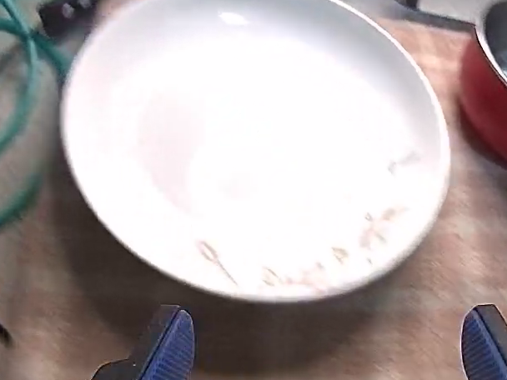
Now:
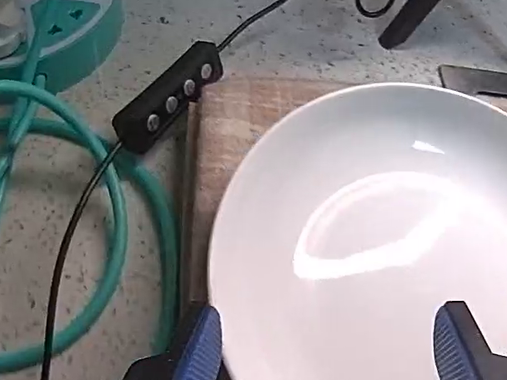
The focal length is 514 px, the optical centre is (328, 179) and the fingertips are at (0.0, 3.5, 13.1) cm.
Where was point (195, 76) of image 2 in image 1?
out of view
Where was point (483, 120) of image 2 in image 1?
[321, 10]
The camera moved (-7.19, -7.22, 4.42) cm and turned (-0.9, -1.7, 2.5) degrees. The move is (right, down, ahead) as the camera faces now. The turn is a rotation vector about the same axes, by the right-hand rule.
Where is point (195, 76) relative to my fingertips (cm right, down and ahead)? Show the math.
Match in image 1: out of view, so can't triangulate
Depth ≈ 24.6 cm
Right of the camera ≈ -6.6 cm
Down from the camera ≈ -5.1 cm
Offset = (right, down, depth) - fingertips = (-6.6, -5.1, 24.6) - (0.0, 3.5, 13.1) = (-6.6, -8.6, 11.5) cm
Between the fingers? no
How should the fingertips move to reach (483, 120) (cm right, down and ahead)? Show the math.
Match in image 1: (321, 10)
Lens distortion: small
With the camera's turn undone = (321, 10) rotated by (0.9, 1.7, -2.5) degrees = (329, 1)
Shift in x = 329 - 483 = -154 px
Pixels from centre = 329 - 328 = 1 px
Depth = (focal length × move right - pixels from centre × move ahead) / shift = (514 × (-7.19) - 1 × 4.42) / (-154) = (-3695.66 - 4.42) / (-154) = -3700.08 / (-154) = 24.0 cm
Right of the camera ≈ 7.5 cm
Down from the camera ≈ -2.9 cm
Offset = (right, down, depth) - fingertips = (7.5, -2.9, 24.0) - (0.0, 3.5, 13.1) = (7.5, -6.4, 10.9) cm
Between the fingers? no
